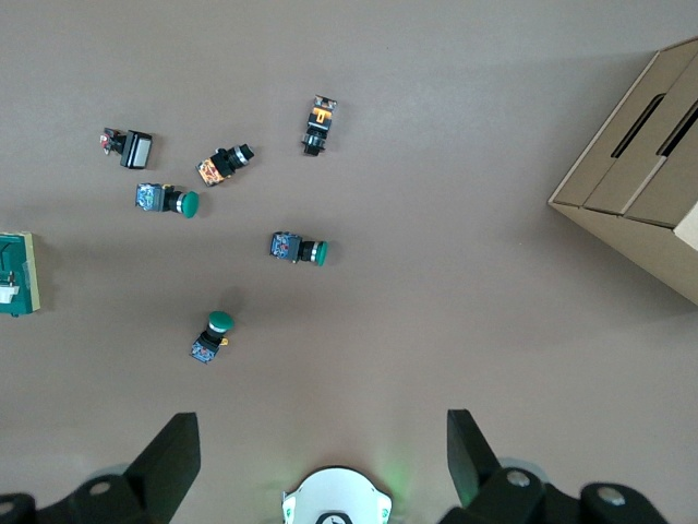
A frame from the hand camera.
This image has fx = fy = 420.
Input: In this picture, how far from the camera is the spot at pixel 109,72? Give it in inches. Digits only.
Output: 22.6
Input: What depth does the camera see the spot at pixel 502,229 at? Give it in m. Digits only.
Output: 0.627
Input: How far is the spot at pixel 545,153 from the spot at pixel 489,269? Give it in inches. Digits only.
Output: 7.3
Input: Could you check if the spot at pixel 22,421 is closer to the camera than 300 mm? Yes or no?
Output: no
